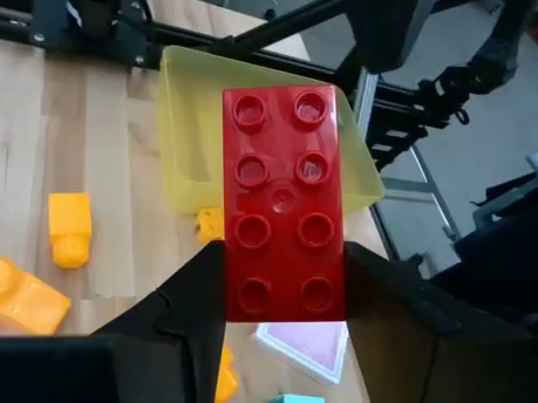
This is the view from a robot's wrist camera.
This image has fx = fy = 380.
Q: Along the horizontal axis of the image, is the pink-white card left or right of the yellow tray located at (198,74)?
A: right
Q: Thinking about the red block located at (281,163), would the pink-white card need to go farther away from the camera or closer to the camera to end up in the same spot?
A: closer
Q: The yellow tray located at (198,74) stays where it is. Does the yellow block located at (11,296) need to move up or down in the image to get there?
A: up
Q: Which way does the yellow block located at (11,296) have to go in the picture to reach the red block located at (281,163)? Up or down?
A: up
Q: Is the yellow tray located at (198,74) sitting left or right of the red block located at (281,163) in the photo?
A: left
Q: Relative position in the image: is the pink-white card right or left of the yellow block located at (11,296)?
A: right
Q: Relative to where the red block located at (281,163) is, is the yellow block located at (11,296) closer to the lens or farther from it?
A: farther
